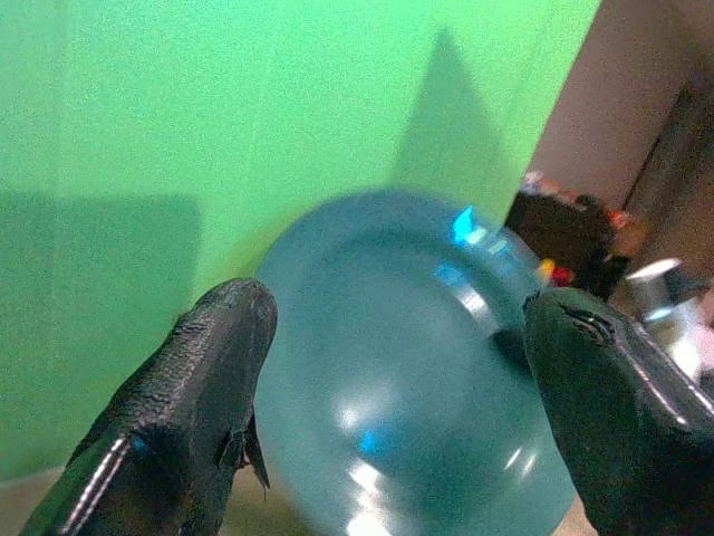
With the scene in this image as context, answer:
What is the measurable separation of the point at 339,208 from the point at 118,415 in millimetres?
246

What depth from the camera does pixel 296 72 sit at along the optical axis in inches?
11.35

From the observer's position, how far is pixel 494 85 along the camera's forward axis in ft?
1.429

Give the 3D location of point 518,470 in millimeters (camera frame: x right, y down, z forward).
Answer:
(99, 128, 285)

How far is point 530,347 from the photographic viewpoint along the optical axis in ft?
0.327

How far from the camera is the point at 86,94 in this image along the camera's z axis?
0.218 m

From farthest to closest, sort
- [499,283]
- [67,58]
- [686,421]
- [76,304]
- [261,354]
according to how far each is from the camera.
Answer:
[499,283], [76,304], [67,58], [261,354], [686,421]

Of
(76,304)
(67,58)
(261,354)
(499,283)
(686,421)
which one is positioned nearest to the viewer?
(686,421)

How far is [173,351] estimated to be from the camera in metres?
0.071

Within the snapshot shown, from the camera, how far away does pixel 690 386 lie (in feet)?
0.216

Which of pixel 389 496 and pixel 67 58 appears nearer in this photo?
pixel 67 58

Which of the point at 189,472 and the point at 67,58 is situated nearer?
the point at 189,472

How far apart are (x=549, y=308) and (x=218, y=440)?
67mm

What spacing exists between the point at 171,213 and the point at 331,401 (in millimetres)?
150

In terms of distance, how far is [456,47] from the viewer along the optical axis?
1.248 ft

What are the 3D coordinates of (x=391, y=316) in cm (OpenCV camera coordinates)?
(2.1, 3.5, 31.9)

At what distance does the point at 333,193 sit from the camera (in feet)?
1.138

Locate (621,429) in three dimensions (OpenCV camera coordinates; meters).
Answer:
(0.040, 0.025, 0.070)

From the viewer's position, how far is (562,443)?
0.285 feet

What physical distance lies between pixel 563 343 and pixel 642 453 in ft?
0.079

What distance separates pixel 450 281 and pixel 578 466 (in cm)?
25.9

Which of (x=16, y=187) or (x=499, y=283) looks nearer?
(x=16, y=187)

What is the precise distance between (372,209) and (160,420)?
255 mm
